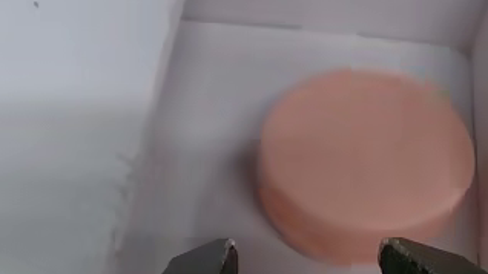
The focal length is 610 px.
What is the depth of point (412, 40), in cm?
19.6
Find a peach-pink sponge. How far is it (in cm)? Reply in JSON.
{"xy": [366, 166], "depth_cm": 14.5}
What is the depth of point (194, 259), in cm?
8.4
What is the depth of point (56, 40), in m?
0.15
